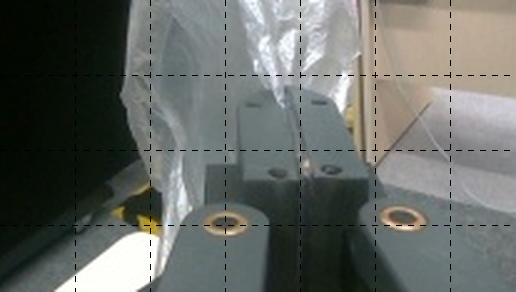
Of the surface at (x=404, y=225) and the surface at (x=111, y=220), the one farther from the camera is the surface at (x=111, y=220).
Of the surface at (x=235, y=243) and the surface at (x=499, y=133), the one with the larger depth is the surface at (x=499, y=133).
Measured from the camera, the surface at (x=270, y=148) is 9.0 cm away.
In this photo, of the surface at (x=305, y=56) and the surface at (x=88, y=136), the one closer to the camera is the surface at (x=305, y=56).
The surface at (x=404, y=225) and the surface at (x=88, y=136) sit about 159.6 cm from each other.
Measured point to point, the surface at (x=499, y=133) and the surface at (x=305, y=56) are 202.4 cm apart.
